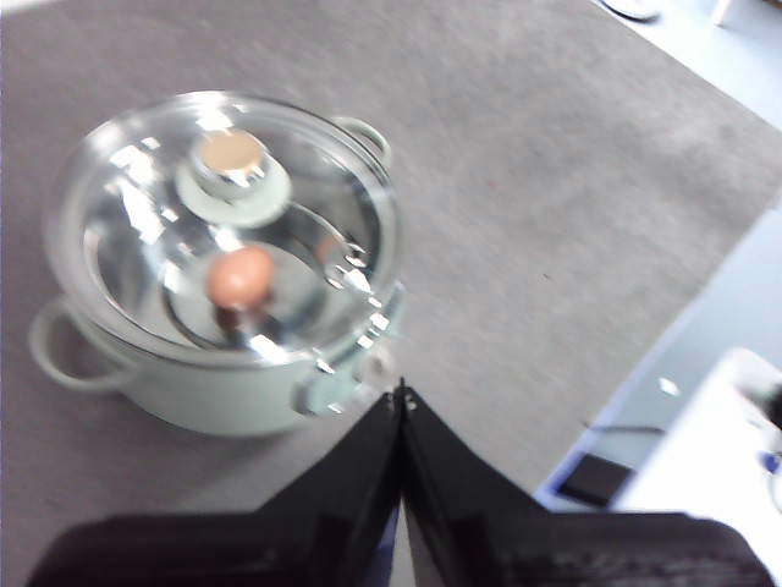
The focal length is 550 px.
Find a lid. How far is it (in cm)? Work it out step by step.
Location: (224, 225)
Endpoints: (47, 229), (398, 229)
Apparent span = 398 - 47 = 351 px
Actual span ≈ 23.7 cm
Depth = focal length * actual span / apparent span = 550 * 23.7 / 351 = 37.1 cm
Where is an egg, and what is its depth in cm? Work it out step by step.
Location: (240, 275)
Endpoints: (208, 278), (271, 278)
Apparent span = 271 - 208 = 63 px
Actual span ≈ 4.7 cm
Depth = focal length * actual span / apparent span = 550 * 4.7 / 63 = 41.0 cm
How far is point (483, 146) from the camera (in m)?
0.69
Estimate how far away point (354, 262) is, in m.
0.43
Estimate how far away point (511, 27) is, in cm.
84.3
